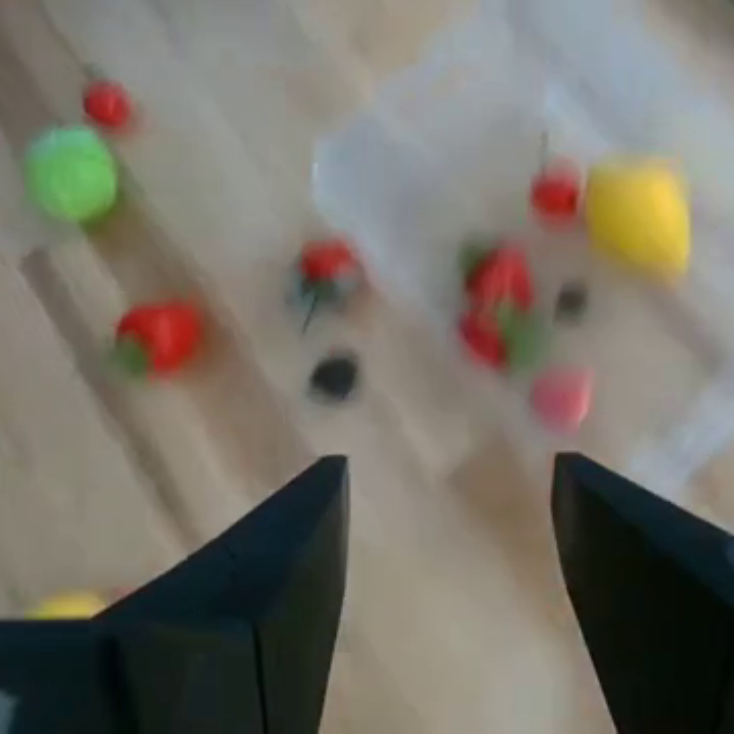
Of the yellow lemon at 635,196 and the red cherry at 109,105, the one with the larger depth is the red cherry.
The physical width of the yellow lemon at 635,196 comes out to 1.8 inches.
